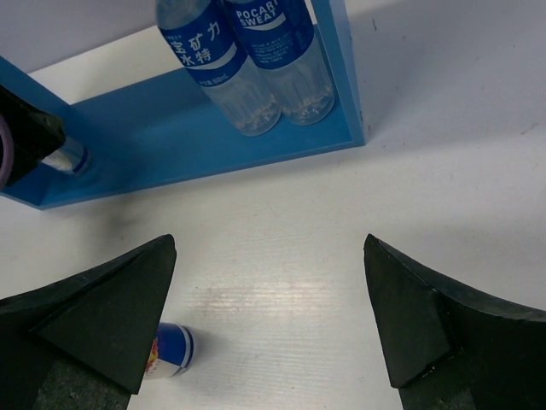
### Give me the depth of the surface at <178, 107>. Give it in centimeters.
49.0 centimetres

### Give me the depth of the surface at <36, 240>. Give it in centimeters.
50.5 centimetres

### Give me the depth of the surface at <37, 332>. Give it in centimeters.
6.8 centimetres

